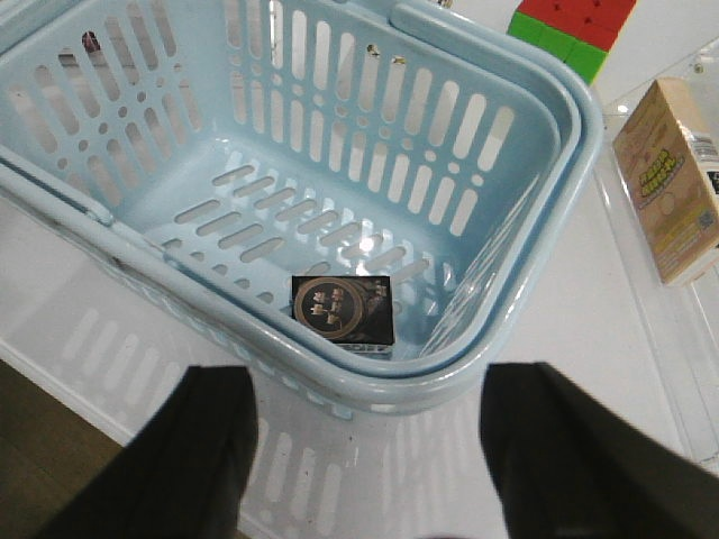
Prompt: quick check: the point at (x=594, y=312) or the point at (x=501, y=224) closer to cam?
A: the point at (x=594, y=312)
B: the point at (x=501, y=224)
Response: B

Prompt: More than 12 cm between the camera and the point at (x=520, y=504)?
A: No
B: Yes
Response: A

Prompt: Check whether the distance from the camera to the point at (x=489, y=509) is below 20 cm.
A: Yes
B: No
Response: B

